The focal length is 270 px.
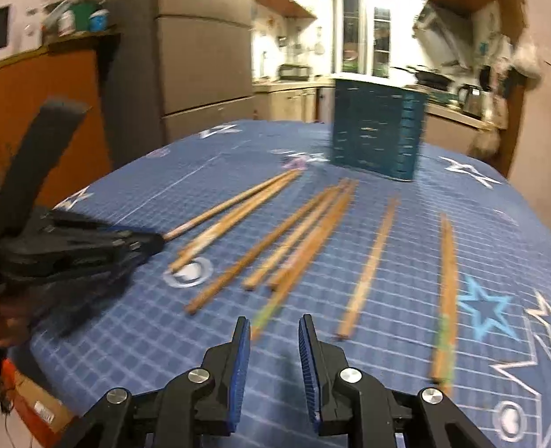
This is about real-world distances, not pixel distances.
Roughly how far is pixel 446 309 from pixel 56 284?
32.3cm

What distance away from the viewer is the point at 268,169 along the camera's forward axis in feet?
1.318

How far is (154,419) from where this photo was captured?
0.189 feet

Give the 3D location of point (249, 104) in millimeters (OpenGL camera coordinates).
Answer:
(-117, 561, -1190)

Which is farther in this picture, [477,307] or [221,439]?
[477,307]

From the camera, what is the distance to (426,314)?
16.4cm

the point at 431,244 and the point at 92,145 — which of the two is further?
the point at 92,145

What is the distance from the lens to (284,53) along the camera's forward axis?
2843 mm

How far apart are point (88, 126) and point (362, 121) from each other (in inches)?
34.26

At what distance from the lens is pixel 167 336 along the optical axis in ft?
0.495

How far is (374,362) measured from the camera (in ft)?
0.443

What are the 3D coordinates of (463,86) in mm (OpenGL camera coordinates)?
(1120, 868, -1206)

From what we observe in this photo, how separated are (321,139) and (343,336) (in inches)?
19.75

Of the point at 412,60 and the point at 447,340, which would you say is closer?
the point at 447,340

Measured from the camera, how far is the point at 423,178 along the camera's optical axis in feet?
1.306

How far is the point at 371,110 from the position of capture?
1.157 ft

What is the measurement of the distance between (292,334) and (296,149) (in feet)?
1.322

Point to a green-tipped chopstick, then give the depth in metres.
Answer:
[262, 316], 0.168 metres
